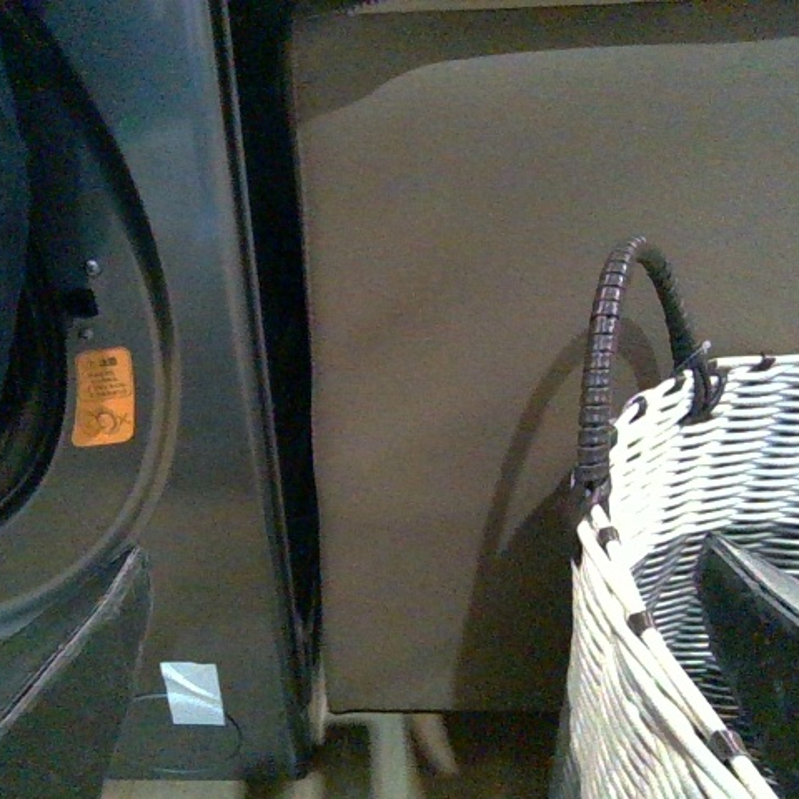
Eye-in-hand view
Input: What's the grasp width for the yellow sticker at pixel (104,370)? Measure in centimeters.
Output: 3.3 cm
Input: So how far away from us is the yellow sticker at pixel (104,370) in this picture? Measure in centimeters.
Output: 36.4 cm
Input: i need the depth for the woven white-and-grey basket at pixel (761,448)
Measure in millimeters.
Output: 385 mm
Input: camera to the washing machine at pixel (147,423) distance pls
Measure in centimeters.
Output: 38.0 cm
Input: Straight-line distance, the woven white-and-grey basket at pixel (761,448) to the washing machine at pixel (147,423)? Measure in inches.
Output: 14.1 in
